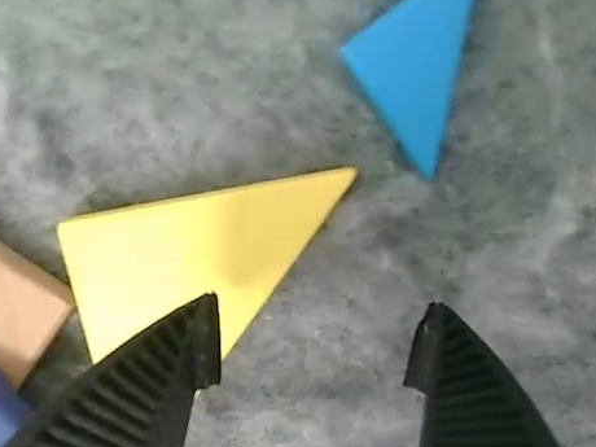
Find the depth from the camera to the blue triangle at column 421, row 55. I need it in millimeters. About 126 mm
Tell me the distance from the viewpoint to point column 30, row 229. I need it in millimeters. About 141 mm
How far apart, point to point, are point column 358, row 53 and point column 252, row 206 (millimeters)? About 41 mm
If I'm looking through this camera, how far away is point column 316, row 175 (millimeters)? About 135 mm
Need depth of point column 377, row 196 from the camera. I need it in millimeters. About 138 mm
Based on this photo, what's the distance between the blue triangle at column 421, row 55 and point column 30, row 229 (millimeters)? About 100 mm
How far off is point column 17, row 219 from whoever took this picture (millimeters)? About 140 mm
